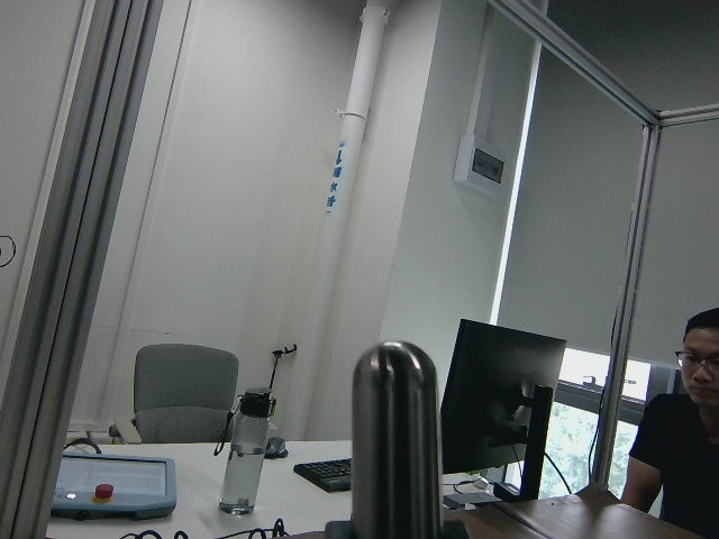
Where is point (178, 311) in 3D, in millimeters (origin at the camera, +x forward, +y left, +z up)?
(2627, 914, -196)

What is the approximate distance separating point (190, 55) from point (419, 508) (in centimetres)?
286.8

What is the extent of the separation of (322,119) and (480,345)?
2.273 metres

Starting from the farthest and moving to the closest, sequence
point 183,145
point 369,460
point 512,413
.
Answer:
point 183,145
point 512,413
point 369,460

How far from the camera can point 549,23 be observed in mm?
946

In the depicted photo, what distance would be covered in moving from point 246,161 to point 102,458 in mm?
1989

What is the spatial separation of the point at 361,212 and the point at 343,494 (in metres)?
1.755

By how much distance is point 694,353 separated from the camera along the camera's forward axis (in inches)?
54.18

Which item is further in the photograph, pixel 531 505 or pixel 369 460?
pixel 531 505

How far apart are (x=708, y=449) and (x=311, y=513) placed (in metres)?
1.083

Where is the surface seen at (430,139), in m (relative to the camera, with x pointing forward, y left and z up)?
(2.631, -0.356, 0.669)

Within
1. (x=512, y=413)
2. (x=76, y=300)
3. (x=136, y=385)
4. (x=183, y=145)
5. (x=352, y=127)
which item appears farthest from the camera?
(x=352, y=127)

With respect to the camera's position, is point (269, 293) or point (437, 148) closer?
point (437, 148)

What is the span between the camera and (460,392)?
1.082 metres

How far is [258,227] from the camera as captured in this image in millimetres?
2869

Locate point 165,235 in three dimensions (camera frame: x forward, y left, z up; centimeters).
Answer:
(257.4, 95.6, 18.4)

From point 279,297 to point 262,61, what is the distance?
4.246ft

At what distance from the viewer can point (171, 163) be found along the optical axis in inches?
101.27

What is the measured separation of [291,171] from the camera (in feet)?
9.737

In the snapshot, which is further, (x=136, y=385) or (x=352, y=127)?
(x=352, y=127)

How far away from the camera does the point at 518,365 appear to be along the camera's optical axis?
1.241 meters

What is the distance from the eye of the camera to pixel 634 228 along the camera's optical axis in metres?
1.281

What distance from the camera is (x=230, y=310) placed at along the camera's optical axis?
9.176 feet
